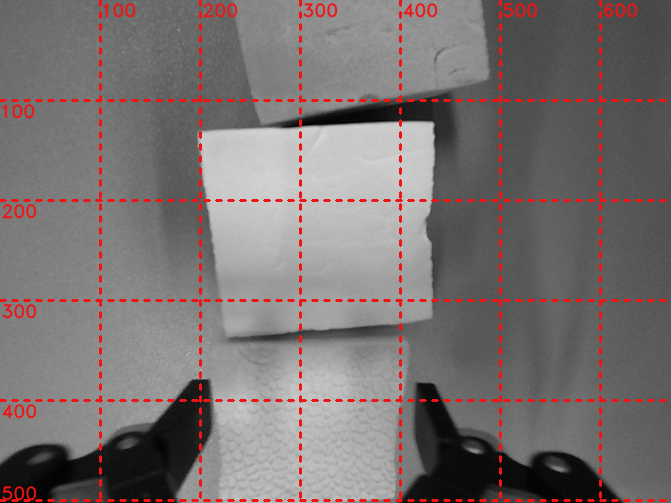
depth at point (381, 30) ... 10.2 centimeters
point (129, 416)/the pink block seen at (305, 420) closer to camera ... the pink block seen at (305, 420)
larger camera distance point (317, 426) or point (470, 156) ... point (470, 156)
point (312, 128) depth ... 10.8 centimeters
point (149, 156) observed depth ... 15.6 centimeters
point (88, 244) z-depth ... 16.2 centimeters
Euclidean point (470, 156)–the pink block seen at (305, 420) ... 12.4 centimeters
